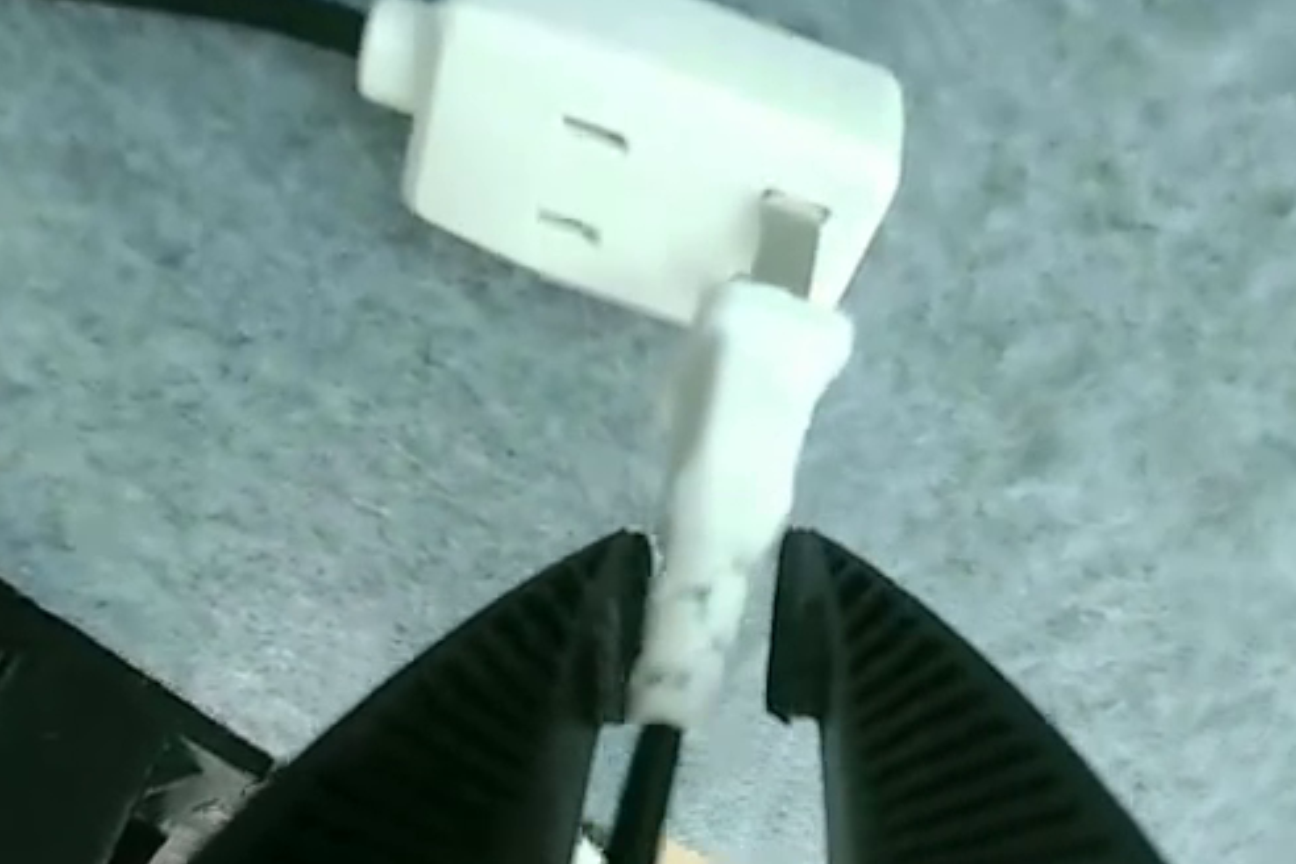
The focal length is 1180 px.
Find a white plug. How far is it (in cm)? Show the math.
Location: (607, 122)
Edge pixels: (361, 51), (878, 224)
Apparent size = sqrt((878 - 361)**2 + (224 - 51)**2) = 545 px
Real size ~ 5.7 cm
Distance = focal length * real size / apparent size = 1180 * 5.7 / 545 = 12.3 cm
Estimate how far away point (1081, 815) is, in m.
0.09
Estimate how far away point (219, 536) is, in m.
0.19
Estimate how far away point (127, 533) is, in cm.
19.4
